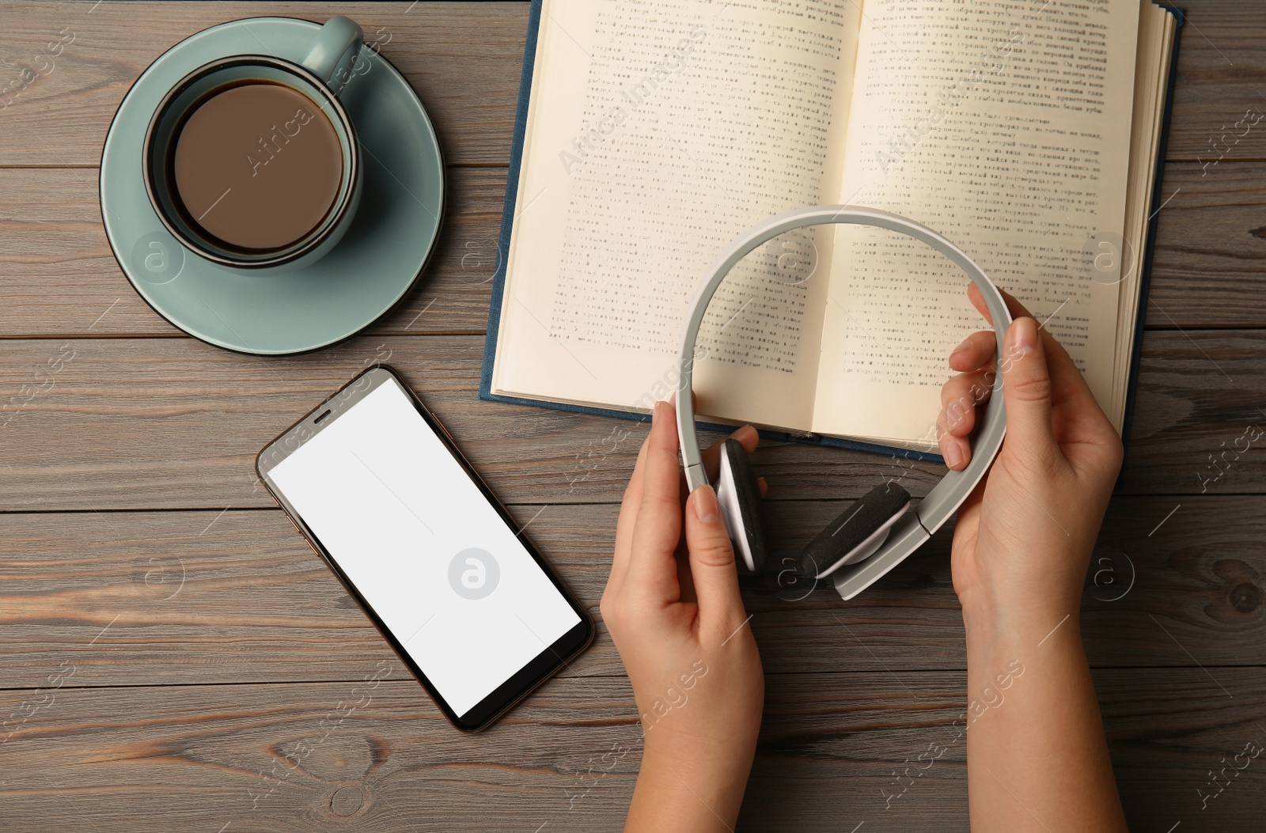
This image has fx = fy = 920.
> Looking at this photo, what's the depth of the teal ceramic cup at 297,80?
36.2cm.
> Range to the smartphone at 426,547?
42.5cm.
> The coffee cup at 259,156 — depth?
37.1cm.
